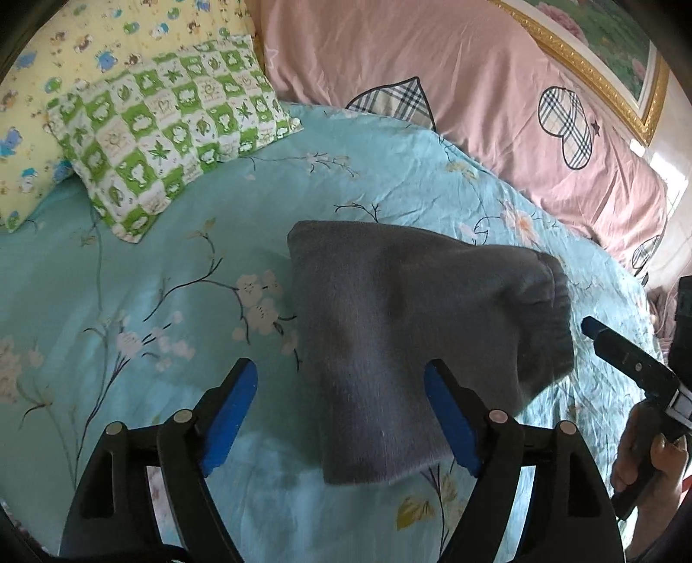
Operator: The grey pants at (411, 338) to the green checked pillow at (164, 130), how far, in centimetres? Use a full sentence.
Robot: The Euclidean distance from the grey pants at (411, 338) to the green checked pillow at (164, 130) measures 33.2 centimetres.
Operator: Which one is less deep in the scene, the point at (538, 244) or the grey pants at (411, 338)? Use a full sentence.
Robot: Between the point at (538, 244) and the grey pants at (411, 338), the one that comes first in depth is the grey pants at (411, 338).
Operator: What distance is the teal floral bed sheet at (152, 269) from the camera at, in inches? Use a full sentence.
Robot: The teal floral bed sheet at (152, 269) has a depth from the camera of 7.8 inches.
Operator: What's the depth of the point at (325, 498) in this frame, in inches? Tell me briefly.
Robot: The point at (325, 498) is at a depth of 5.0 inches.
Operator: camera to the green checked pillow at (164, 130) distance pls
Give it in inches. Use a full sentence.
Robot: The distance from the camera to the green checked pillow at (164, 130) is 8.5 inches.
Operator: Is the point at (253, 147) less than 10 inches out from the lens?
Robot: No.
